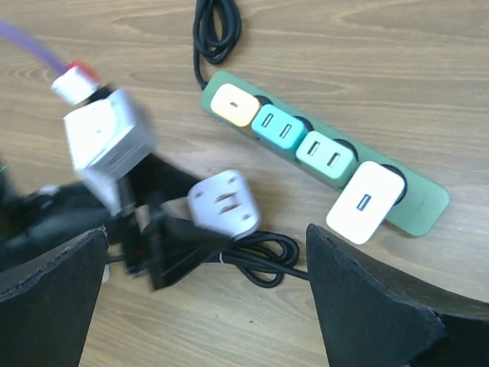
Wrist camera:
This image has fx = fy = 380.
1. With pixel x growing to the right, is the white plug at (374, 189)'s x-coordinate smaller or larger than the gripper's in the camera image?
larger
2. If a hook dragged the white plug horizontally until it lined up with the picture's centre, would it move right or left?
left
